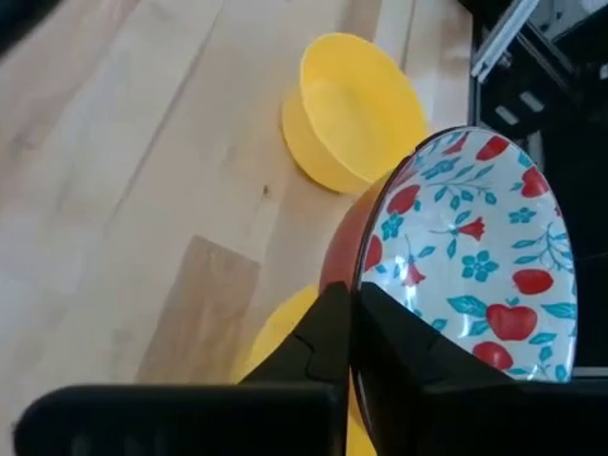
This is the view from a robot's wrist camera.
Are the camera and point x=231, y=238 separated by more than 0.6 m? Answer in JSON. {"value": false}
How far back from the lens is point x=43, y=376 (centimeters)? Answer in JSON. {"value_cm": 18.5}
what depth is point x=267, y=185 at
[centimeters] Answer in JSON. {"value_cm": 28.0}
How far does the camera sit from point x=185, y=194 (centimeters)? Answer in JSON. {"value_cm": 24.6}
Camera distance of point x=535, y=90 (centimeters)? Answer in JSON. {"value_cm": 59.5}
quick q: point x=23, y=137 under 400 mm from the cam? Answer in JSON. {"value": true}
